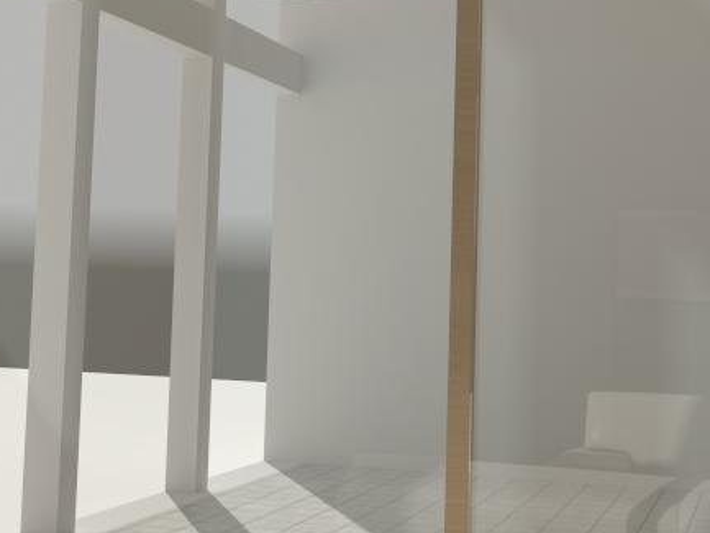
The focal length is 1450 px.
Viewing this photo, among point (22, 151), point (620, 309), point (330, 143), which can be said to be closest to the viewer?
point (620, 309)

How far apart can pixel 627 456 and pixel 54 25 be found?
1.68m

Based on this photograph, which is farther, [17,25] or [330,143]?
[17,25]

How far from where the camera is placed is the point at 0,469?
3.52 m

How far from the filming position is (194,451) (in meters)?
3.39

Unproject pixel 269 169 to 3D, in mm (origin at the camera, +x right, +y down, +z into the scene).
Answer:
(-197, -224, 3348)

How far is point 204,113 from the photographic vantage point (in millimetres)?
3397

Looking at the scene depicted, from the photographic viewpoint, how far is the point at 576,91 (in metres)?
3.13

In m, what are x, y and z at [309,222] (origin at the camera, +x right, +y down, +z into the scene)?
(-0.10, -0.10, 3.32)

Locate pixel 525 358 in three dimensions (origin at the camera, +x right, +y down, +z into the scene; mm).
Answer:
(364, 194, 3151)

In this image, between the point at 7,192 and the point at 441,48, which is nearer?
the point at 441,48

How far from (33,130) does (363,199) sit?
0.86 meters

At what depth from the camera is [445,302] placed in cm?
323

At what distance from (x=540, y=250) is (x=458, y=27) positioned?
526 mm

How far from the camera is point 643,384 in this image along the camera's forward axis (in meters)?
3.08

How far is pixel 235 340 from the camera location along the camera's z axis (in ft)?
11.0

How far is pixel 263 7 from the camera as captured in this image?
3.36 metres

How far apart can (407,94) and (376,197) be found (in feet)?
0.80

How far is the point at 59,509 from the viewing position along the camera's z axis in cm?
348

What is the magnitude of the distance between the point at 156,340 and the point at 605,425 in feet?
3.45

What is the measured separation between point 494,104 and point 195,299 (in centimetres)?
83

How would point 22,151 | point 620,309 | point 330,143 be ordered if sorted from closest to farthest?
1. point 620,309
2. point 330,143
3. point 22,151
